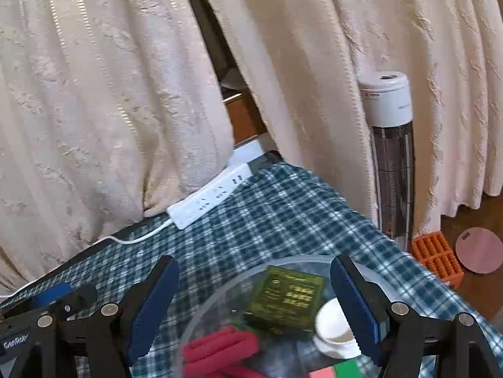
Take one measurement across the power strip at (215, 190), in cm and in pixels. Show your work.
True size ≈ 18.7 cm
Edges: (172, 220), (250, 168)
Apparent size = √((250 - 172)² + (220 - 168)²) = 94 px
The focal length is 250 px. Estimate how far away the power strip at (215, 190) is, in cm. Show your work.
Distance = focal length × true size / apparent size = 250 × 18.7 / 94 = 49.7 cm
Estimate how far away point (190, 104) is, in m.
0.379
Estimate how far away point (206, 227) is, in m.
0.446
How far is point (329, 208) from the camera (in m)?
0.361
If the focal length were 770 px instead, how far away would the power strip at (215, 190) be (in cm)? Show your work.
Distance = focal length × true size / apparent size = 770 × 18.7 / 94 = 153.2 cm
